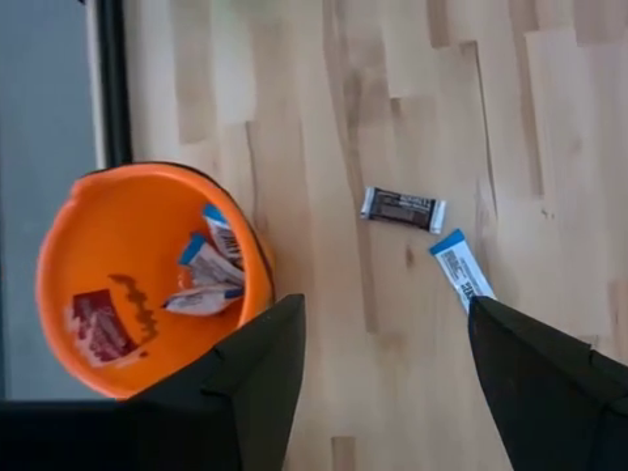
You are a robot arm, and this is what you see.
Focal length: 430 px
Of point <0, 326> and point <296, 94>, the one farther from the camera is point <0, 326>.
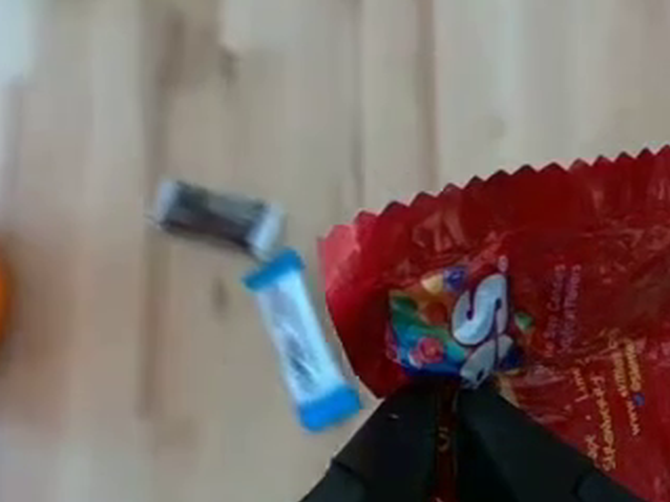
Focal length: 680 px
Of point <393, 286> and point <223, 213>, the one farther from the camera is point <223, 213>.
